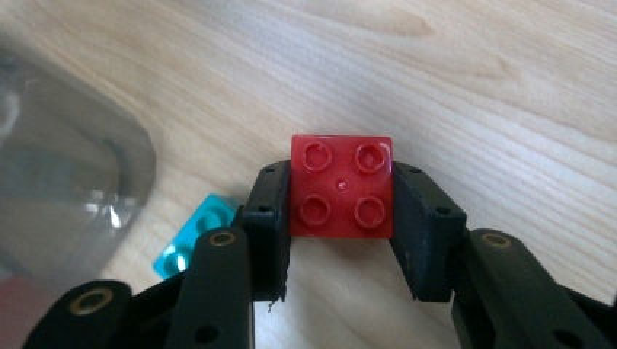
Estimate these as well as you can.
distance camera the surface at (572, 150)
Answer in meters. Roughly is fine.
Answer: Around 0.11 meters.
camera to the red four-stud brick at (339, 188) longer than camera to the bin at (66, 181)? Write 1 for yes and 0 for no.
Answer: 0
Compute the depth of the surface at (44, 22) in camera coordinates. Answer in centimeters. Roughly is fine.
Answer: Around 14 centimeters.
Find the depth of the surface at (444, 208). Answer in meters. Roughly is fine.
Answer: Around 0.07 meters.
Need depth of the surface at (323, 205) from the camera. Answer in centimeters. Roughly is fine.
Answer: Around 9 centimeters.
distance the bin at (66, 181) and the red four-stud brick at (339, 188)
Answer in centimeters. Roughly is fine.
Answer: Around 12 centimeters.
